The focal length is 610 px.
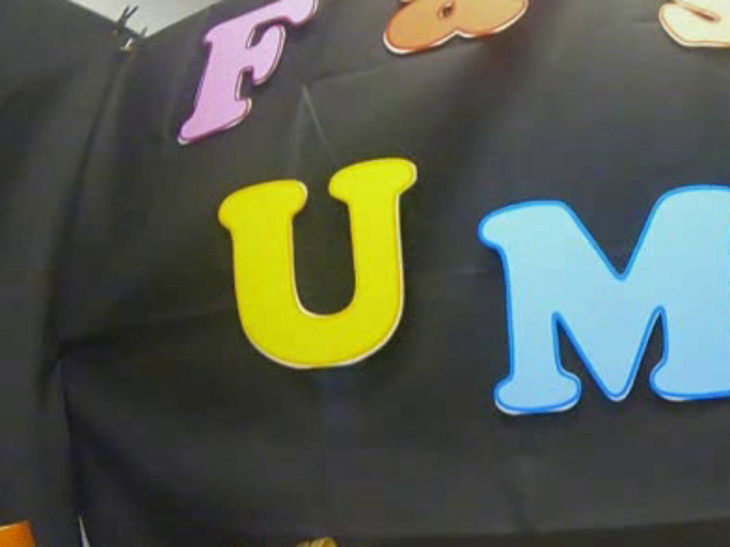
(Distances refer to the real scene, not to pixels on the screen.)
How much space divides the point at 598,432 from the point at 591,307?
0.181 metres

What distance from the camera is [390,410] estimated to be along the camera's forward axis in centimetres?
83.0

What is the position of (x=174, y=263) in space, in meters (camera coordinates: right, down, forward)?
(-0.343, -0.035, 1.012)

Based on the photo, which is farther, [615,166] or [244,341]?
[244,341]

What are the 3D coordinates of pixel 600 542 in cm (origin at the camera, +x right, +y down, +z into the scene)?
(28.1, 39.2, 65.4)

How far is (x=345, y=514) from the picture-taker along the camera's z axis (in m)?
0.844

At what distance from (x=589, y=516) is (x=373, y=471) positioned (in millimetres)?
318

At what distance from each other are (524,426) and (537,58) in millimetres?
600

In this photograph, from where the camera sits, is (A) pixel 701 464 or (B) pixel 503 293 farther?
(B) pixel 503 293

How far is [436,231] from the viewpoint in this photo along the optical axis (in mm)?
839

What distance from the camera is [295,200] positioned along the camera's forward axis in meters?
0.934

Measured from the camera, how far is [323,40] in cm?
99.9

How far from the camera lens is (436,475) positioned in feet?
2.566

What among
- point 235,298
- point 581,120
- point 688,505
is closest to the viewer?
point 688,505

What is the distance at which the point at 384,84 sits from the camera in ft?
3.021

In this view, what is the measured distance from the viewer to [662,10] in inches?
29.88

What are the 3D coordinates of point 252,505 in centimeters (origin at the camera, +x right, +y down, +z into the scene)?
(-21.5, 39.6, 91.6)

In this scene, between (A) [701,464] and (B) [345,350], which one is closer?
(A) [701,464]

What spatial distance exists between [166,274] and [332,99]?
41.3 centimetres

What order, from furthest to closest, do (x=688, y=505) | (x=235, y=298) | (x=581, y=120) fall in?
(x=235, y=298) → (x=581, y=120) → (x=688, y=505)

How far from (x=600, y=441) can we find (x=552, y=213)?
1.133ft

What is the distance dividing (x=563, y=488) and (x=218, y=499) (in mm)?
581

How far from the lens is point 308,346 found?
2.930 ft
